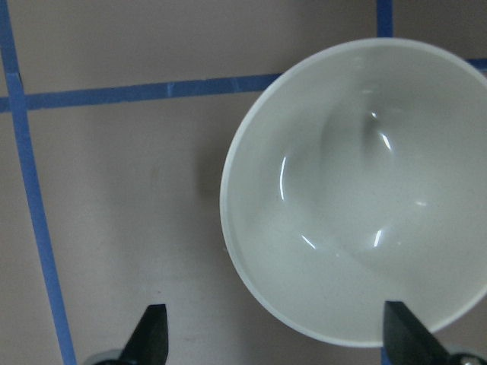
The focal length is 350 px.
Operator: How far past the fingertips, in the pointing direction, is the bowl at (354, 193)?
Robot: 3.1 inches
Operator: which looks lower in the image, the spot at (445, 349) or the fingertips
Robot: The spot at (445, 349)
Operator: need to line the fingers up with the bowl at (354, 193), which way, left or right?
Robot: Right
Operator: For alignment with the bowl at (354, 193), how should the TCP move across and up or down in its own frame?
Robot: 2.3 inches to the right, 1.7 inches up
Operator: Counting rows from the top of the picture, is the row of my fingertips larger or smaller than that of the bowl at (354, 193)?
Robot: Larger
